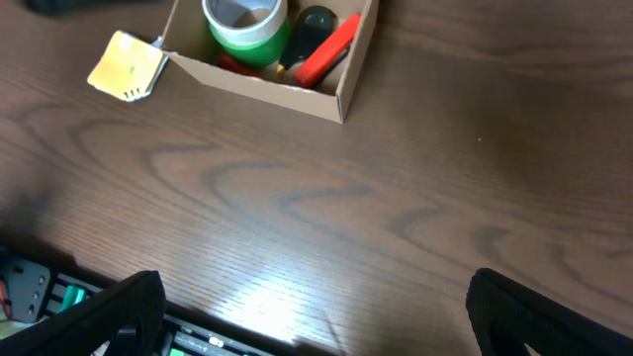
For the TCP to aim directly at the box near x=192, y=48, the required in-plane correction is 5.5 inches left and 2.1 inches up.
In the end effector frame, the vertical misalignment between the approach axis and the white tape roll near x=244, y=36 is 2.6 inches up.
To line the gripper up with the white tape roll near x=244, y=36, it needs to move 2.8 inches left.
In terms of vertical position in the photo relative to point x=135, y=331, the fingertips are further up.
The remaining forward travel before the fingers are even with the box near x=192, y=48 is 12.4 inches.
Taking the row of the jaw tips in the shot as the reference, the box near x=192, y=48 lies above it.
